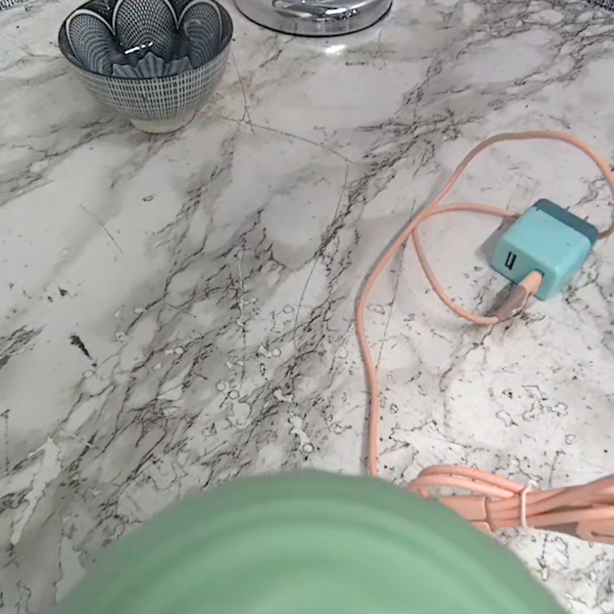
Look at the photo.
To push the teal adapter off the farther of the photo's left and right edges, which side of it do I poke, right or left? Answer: Right
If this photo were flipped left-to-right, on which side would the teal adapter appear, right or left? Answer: Left
